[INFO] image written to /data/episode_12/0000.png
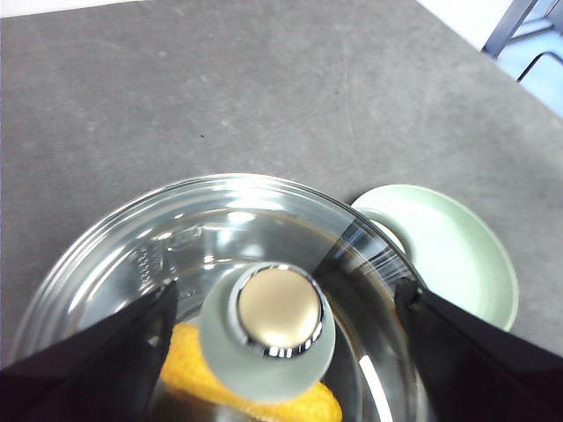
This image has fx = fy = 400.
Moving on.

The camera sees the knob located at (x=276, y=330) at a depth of 7.0in.
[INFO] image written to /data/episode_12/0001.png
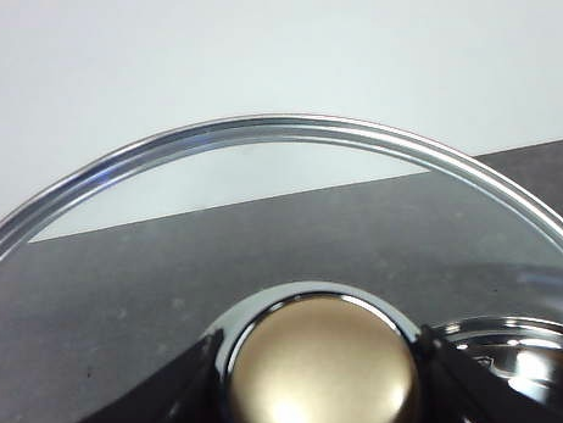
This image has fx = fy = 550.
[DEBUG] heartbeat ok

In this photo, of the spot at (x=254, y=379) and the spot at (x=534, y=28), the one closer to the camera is the spot at (x=254, y=379).
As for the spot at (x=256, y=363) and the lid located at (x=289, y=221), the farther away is the lid located at (x=289, y=221).
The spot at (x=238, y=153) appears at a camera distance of 32.1in.
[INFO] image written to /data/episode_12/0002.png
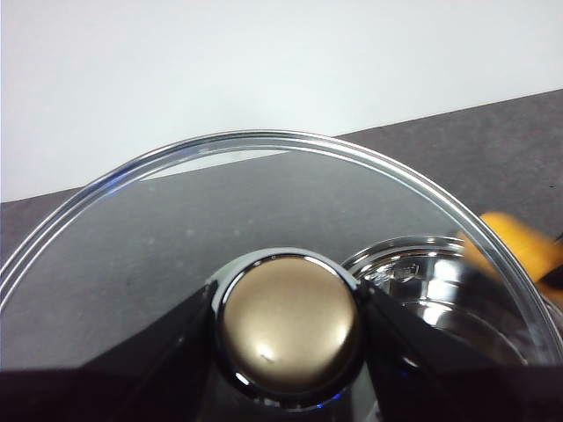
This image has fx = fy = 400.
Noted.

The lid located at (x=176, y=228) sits 27.2in from the camera.
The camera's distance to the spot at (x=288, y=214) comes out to 27.2in.
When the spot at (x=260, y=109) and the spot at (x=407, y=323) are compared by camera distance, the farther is the spot at (x=260, y=109).
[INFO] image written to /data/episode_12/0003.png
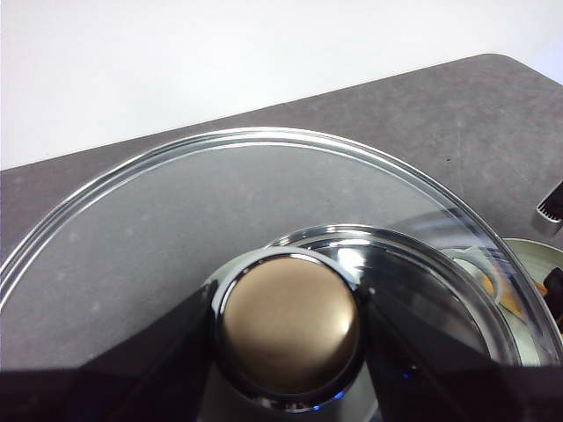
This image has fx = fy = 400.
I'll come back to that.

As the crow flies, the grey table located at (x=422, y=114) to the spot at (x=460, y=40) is 10.4in.
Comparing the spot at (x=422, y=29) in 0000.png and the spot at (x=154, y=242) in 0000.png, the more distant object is the spot at (x=422, y=29) in 0000.png.
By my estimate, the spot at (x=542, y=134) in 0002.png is 30.9in from the camera.
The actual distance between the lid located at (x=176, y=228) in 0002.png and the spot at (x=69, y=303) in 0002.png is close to 7.7in.
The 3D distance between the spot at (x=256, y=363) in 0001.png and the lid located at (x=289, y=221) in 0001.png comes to 27.3in.
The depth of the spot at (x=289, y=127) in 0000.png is 21.2in.
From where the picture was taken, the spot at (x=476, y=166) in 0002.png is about 28.6in away.
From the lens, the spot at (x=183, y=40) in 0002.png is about 27.1in away.
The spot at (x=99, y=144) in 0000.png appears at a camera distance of 17.9in.
